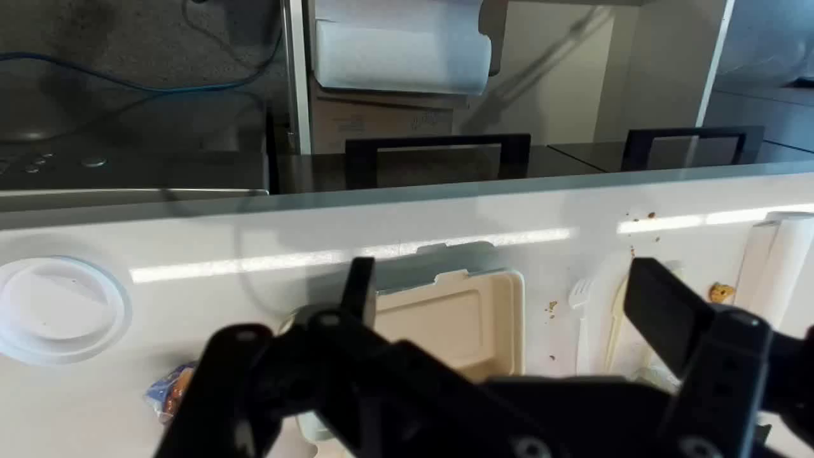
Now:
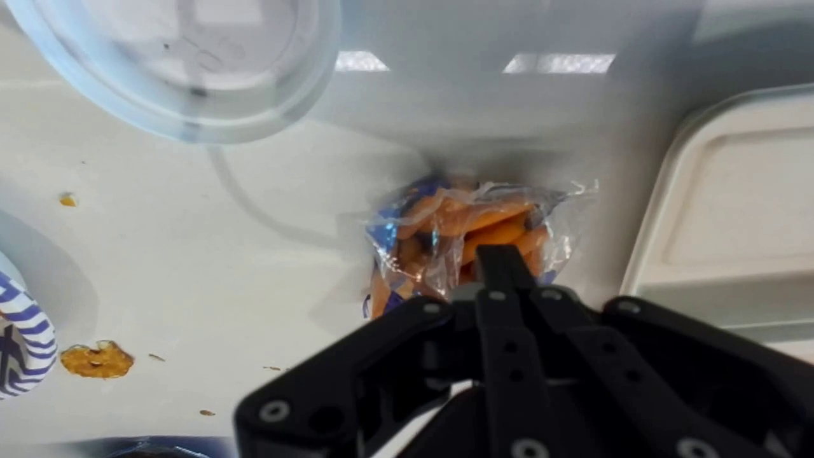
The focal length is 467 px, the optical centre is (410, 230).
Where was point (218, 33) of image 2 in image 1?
[71, 316]
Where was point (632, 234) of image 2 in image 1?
hidden
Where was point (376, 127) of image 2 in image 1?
[153, 343]
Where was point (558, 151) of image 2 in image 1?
hidden
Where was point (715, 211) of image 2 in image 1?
hidden
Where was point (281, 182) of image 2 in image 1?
[106, 377]
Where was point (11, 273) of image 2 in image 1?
out of view
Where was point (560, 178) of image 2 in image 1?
hidden
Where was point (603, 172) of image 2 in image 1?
hidden
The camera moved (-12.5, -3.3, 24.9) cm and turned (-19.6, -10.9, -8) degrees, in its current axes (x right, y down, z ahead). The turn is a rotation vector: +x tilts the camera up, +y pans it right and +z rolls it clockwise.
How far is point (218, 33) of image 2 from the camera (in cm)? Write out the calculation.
Match in image 1: (71, 316)
Lens distortion: small
With the camera's turn undone = (71, 316) rotated by (19.6, 10.9, 8) degrees = (192, 116)
Disparity in y = 116 - 33 = 83 px
Pixels from centre = 116 - 230 = -114 px
Depth = (focal length * move down - pixels from centre * move ahead) / disparity = (467 * (-3.3) - (-114) * 24.9) / 83 = (-1541.1 - (-2838.6)) / 83 = 1297.5 / 83 = 15.6 cm
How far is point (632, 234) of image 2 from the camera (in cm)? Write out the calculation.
Match in image 1: hidden, so can't triangulate
Depth by eye ≈ 23.1 cm
